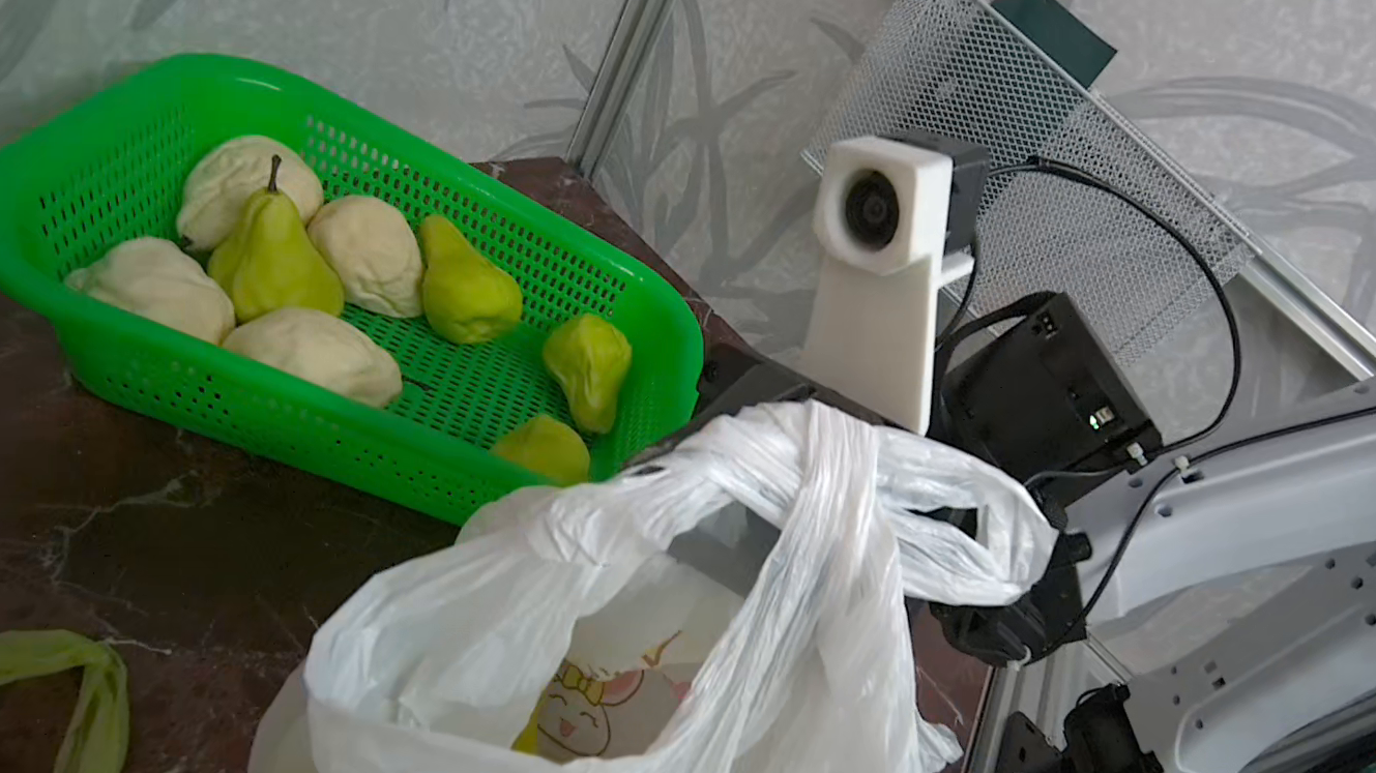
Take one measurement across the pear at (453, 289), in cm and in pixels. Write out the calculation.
True span ≈ 6.0 cm
Edge pixels: (427, 319), (484, 256)
Span in the image = sqrt((484 - 427)^2 + (319 - 256)^2) = 85 px
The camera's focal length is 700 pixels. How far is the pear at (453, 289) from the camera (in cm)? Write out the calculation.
Distance = focal length * true span / span in the image = 700 * 6.0 / 85 = 49.4 cm
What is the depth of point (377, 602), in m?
0.161
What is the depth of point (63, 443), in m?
0.359
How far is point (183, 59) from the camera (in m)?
0.431
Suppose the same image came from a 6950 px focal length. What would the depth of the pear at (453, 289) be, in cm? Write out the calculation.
Distance = focal length * true span / span in the image = 6950 * 6.0 / 85 = 490.6 cm
